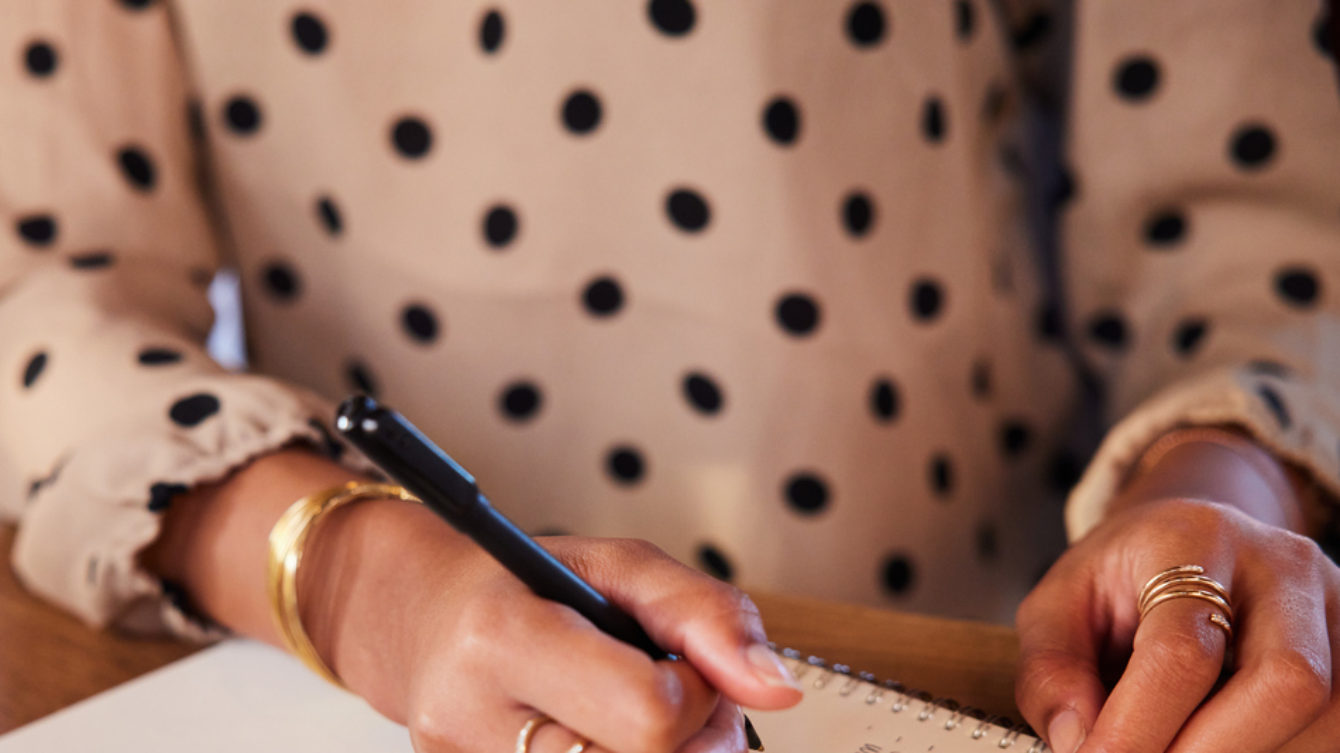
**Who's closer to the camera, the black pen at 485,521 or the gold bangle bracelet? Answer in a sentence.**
The closer one is the black pen.

